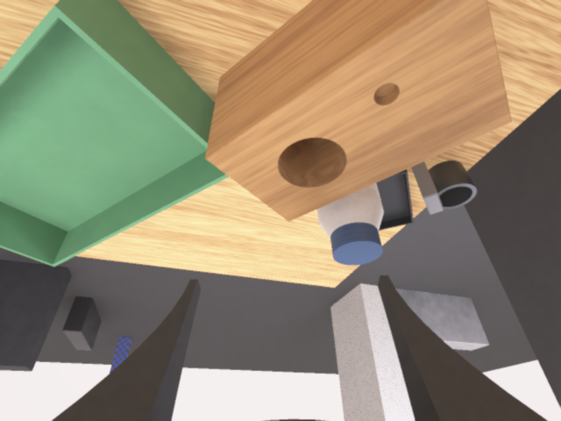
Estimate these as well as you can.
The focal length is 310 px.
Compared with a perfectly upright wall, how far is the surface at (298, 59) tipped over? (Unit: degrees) 0
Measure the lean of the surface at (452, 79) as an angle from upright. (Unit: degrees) 90
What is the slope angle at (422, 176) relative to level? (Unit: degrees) 90
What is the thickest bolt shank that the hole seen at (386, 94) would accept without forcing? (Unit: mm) 10
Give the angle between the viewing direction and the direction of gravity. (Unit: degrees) 53
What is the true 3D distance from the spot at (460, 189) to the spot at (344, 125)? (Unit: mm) 177
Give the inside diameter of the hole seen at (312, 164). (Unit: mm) 34
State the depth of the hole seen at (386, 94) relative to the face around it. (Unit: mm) 6
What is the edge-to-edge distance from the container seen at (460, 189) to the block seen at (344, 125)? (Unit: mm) 94
